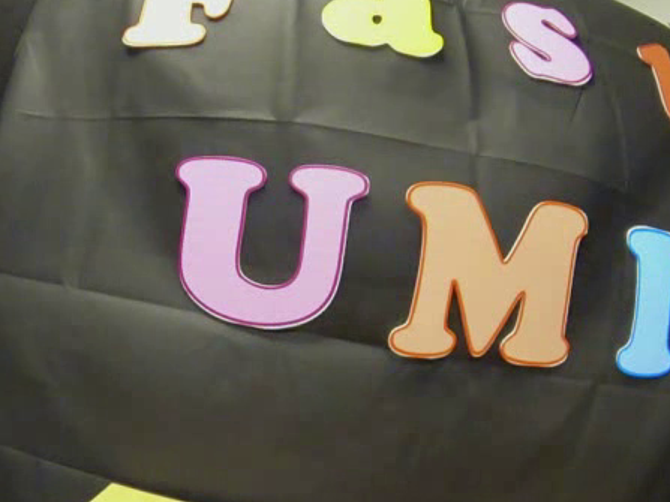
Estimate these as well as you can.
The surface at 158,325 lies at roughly sixty-nine centimetres from the camera.
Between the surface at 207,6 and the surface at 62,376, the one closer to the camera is the surface at 62,376.
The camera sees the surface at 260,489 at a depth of sixty-seven centimetres.
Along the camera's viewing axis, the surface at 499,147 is eighty centimetres out.
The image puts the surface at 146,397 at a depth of sixty-six centimetres.
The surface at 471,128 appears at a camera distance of eighty-one centimetres.
